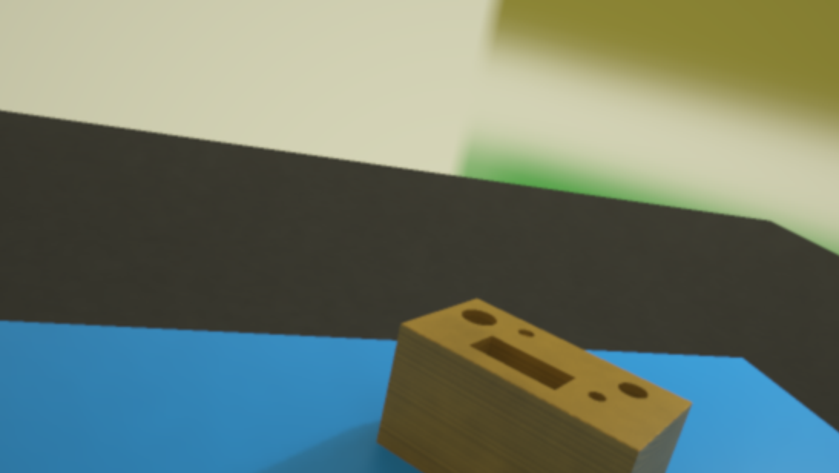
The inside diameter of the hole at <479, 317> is 20 mm.
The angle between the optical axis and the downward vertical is 72 degrees.
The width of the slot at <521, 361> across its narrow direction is 21 mm.
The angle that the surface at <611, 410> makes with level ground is 1 degree.
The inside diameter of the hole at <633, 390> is 15 mm.
